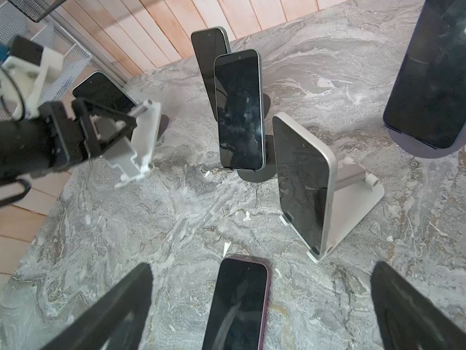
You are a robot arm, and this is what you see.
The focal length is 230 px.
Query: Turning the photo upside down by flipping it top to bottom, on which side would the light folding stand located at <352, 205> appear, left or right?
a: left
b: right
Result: b
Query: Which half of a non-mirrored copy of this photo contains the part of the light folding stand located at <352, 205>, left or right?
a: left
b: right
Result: b
